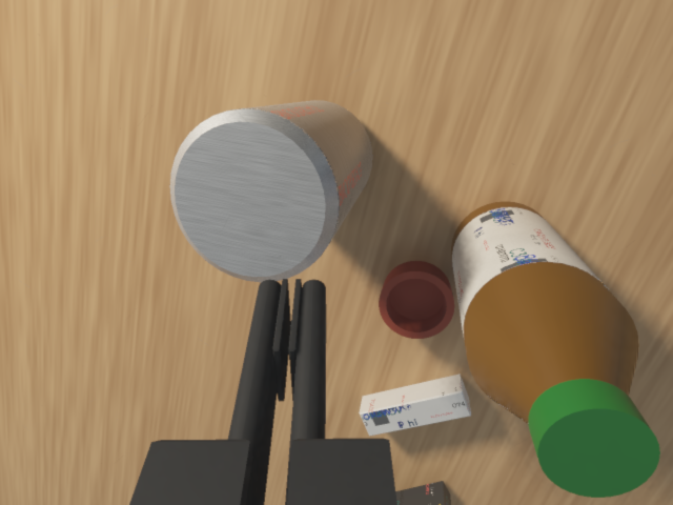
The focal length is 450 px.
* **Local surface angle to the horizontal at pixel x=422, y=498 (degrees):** 90
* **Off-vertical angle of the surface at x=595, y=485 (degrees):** 90
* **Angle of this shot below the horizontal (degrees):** 68
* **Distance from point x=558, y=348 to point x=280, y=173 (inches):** 4.3
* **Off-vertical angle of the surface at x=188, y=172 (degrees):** 90
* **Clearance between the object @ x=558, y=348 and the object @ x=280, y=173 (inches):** 2.4
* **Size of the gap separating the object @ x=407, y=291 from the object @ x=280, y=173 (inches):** 2.0
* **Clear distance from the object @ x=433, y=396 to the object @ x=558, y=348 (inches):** 2.5
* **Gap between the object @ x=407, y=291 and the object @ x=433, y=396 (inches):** 1.7
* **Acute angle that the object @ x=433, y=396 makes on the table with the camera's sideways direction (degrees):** 22
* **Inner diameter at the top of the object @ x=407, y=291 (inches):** 1.4
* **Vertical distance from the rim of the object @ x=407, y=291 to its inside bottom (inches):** 0.6
